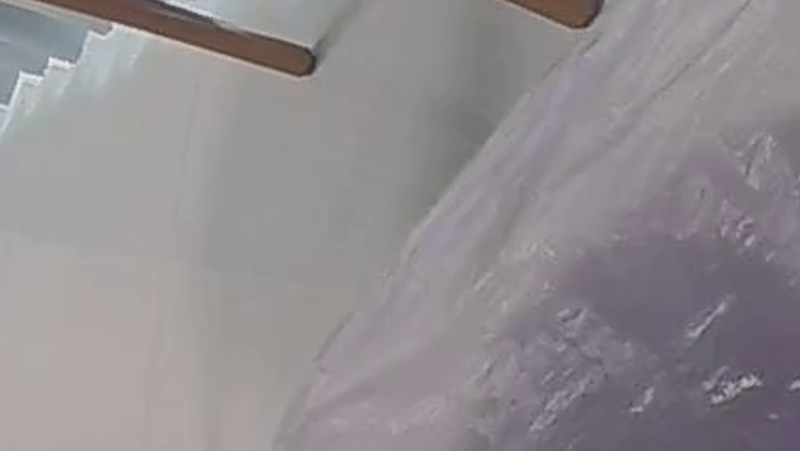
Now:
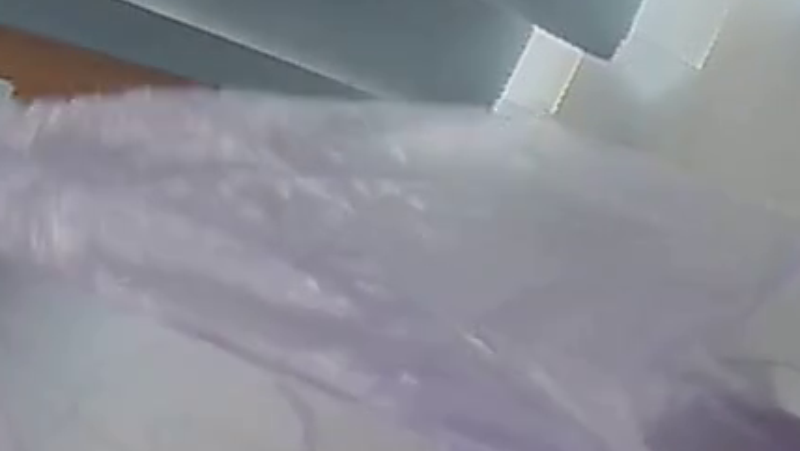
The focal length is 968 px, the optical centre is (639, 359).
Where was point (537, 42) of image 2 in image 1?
out of view
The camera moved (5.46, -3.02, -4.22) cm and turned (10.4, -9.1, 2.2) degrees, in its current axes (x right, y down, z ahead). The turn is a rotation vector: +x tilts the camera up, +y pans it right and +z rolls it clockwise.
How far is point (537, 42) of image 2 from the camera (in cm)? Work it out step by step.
In image 1: out of view, so can't triangulate
Depth ~ 80.5 cm
